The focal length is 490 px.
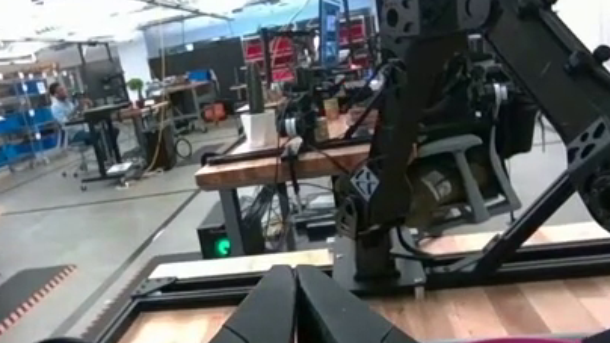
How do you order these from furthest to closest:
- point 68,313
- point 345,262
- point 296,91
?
point 68,313
point 296,91
point 345,262

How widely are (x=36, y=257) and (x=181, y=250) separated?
1.201 metres

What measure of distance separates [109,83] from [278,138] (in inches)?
158.44

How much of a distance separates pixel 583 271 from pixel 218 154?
1.429 meters

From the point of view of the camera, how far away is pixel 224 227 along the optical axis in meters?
2.184

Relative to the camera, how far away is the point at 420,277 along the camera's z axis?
2.200 feet

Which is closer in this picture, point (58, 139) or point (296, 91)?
point (296, 91)

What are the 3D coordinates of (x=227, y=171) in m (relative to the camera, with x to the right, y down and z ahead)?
(-0.270, 0.001, 1.662)

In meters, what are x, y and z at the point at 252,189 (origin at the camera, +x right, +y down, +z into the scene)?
(-0.222, 0.077, 2.031)

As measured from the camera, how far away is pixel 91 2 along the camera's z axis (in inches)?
201.12

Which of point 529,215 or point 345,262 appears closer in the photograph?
point 529,215

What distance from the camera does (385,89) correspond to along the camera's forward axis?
21.81 inches

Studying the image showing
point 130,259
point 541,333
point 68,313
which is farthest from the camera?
point 130,259

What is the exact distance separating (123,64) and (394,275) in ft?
17.749

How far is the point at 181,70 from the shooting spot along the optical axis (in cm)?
543.4

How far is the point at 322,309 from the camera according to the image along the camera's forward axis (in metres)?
0.081

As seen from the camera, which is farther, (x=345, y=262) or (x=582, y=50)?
(x=345, y=262)

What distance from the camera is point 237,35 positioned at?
5472 millimetres

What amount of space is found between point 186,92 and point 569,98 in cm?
530.3

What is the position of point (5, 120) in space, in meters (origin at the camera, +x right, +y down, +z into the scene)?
(-3.169, -0.551, 4.882)

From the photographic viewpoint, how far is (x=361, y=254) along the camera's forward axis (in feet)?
2.261

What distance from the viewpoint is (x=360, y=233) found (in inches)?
26.30

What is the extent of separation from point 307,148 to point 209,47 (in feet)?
13.148
